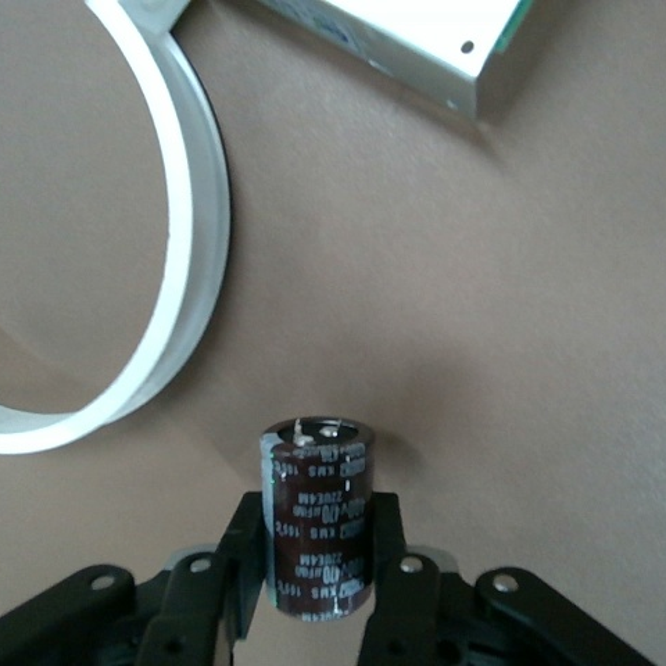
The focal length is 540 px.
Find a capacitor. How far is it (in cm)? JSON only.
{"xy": [315, 516], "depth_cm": 13.5}
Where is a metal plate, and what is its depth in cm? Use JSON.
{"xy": [439, 49], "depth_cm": 11.5}
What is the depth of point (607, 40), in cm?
14.1
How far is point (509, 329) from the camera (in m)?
0.158
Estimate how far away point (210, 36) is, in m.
0.165
